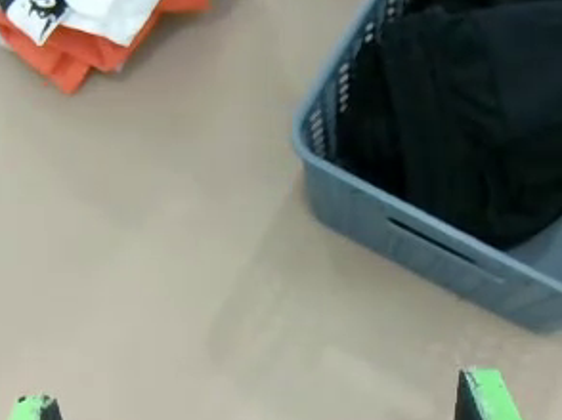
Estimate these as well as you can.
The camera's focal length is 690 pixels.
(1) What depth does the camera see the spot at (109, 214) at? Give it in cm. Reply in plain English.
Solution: The spot at (109, 214) has a depth from the camera of 50.2 centimeters.
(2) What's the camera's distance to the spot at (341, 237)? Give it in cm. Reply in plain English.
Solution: The distance between the lens and the spot at (341, 237) is 48.8 centimeters.
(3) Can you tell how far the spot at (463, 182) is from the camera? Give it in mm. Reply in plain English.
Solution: The spot at (463, 182) appears at a camera distance of 404 millimeters.
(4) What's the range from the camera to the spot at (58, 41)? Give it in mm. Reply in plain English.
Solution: The spot at (58, 41) is at a depth of 513 millimeters.
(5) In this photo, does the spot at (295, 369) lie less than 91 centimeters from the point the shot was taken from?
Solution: yes
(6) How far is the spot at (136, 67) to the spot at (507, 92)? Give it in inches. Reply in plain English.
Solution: The estimated distance from the spot at (507, 92) to the spot at (136, 67) is 11.8 inches.
